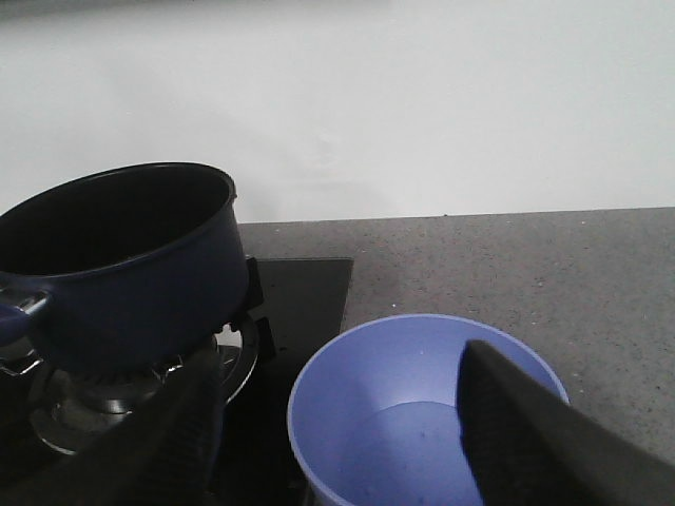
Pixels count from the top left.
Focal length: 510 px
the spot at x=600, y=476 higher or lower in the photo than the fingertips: lower
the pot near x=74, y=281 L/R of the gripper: left
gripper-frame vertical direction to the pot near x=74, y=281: down
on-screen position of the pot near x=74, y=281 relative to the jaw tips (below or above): above
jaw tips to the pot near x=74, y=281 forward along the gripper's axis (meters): 0.174
